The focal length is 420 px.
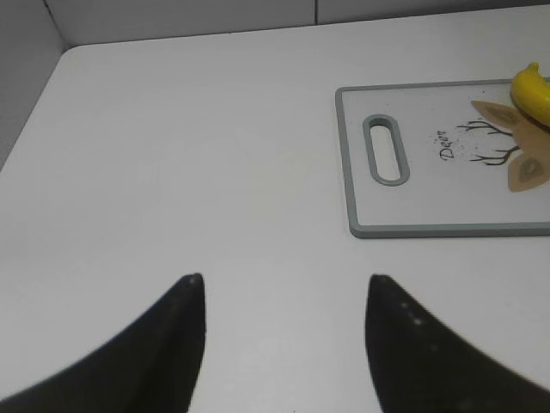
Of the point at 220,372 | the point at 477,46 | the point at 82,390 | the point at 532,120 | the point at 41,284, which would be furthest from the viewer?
the point at 477,46

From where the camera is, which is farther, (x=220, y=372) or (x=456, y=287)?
(x=456, y=287)

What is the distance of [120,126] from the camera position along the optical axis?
1.745 feet

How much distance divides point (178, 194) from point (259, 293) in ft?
0.489

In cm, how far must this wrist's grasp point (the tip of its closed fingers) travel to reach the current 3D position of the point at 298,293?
25.3

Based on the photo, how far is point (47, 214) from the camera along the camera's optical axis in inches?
17.54

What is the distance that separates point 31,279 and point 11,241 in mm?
58

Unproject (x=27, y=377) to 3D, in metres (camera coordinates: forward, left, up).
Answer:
(0.337, 0.198, -0.145)

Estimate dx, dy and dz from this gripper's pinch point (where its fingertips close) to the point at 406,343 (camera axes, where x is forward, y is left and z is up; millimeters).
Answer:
(-33, -24, 2)

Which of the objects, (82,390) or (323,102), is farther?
(323,102)

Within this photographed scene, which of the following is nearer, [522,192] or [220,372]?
[220,372]

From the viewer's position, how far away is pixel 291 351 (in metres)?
0.335

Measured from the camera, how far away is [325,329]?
34.4 centimetres

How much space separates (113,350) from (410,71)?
0.556 m

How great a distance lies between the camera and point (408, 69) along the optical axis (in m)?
0.564

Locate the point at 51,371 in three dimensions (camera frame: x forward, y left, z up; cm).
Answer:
(33.9, 18.0, -14.1)

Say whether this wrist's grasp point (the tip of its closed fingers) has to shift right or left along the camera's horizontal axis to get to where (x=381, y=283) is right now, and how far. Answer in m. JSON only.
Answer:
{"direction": "right", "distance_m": 0.025}

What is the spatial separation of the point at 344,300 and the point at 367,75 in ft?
1.072

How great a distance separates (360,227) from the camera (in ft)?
1.296

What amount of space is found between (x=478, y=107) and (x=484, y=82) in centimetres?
4.8

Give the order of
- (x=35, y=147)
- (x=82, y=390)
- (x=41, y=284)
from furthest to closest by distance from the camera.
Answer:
(x=35, y=147) > (x=41, y=284) > (x=82, y=390)

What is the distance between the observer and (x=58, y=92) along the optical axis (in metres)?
0.590

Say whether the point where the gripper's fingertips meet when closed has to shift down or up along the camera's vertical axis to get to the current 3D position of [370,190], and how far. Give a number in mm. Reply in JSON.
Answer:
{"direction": "up", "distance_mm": 36}

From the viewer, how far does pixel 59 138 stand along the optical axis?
0.526 metres

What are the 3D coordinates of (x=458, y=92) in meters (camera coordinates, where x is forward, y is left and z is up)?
(0.515, -0.219, 0.123)

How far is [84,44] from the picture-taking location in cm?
67.0

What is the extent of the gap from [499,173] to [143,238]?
36.1 centimetres
